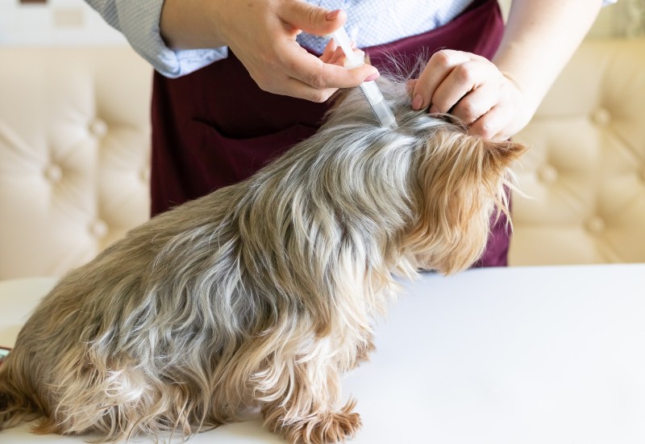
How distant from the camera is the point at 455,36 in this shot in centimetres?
103

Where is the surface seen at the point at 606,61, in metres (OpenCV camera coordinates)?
(0.79, -0.44, 1.83)

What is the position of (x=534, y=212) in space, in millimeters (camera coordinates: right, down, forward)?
(631, -28, 1970)

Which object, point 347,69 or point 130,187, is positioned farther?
point 130,187

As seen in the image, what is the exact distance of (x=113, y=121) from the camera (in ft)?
6.30

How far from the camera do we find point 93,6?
1.02 metres

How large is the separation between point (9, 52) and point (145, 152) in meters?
0.46

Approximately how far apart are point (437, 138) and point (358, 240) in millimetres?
141

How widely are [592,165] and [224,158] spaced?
1259 millimetres

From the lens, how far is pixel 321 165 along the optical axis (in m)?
0.73

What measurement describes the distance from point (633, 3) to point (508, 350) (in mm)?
1478

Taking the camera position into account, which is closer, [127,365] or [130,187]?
[127,365]

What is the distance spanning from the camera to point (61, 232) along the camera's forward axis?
1.95 m

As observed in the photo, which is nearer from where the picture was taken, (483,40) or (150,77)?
(483,40)

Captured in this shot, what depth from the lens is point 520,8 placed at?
3.16 feet

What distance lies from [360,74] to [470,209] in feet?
0.61

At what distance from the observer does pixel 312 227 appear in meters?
0.71

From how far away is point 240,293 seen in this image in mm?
710

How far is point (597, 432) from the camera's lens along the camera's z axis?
2.33 ft

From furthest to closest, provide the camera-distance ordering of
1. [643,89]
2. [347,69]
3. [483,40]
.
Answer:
1. [643,89]
2. [483,40]
3. [347,69]

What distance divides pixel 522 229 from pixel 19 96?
1.50 metres

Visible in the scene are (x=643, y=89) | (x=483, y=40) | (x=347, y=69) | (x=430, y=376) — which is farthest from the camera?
(x=643, y=89)

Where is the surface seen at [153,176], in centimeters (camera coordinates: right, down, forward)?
(-31, -8, 121)
